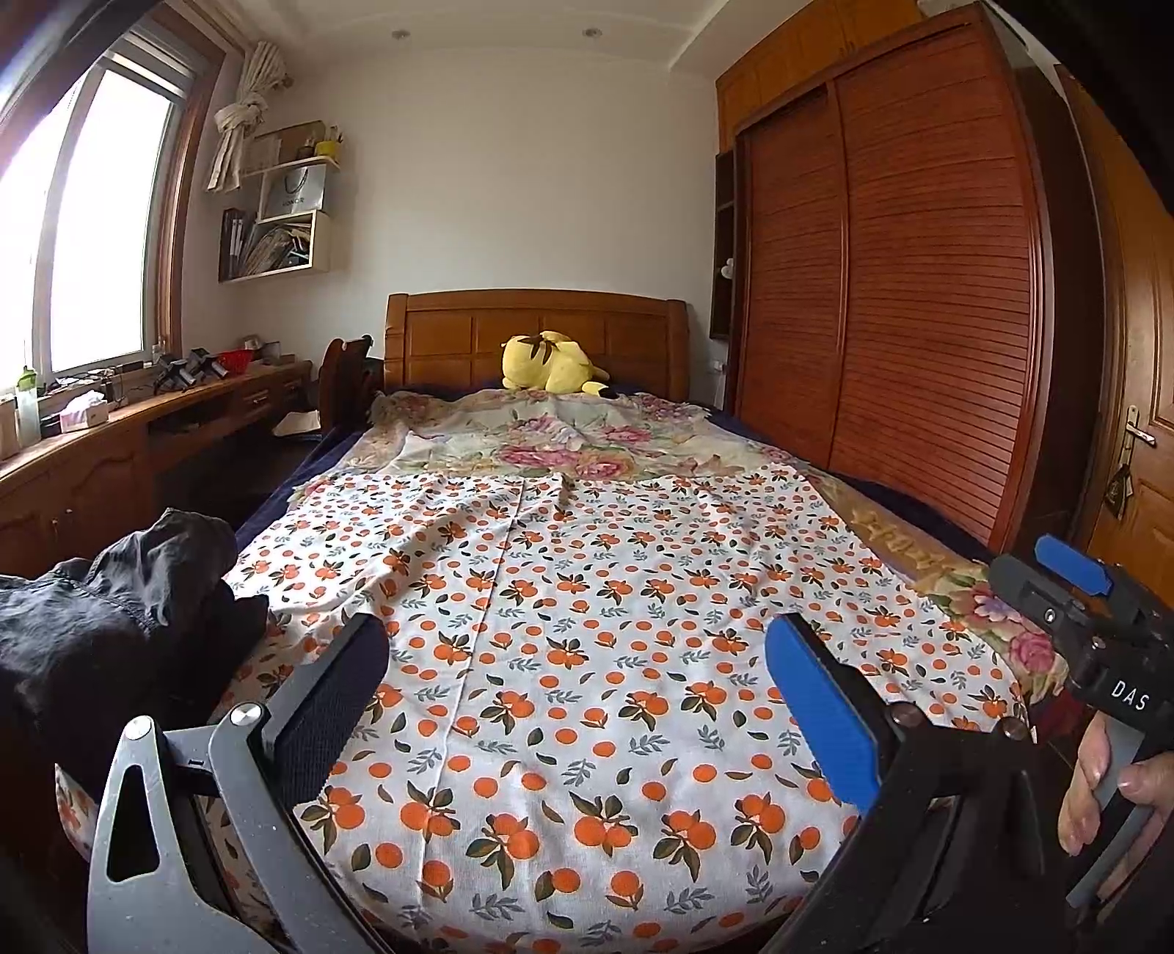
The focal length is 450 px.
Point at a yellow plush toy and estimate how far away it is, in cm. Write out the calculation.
Position in the image: (554, 363)
Opposite edges: (501, 362), (592, 362)
Span in the image = 592 − 501 = 91 px
Actual span ≈ 36.3 cm
Depth = focal length × actual span / span in the image = 450 × 36.3 / 91 = 179.5 cm
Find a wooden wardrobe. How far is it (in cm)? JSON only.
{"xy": [895, 293], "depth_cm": 85.1}
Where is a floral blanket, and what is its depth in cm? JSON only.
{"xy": [558, 440], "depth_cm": 135.8}
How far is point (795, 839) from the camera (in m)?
0.237
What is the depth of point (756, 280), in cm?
156.3
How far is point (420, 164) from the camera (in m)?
1.594
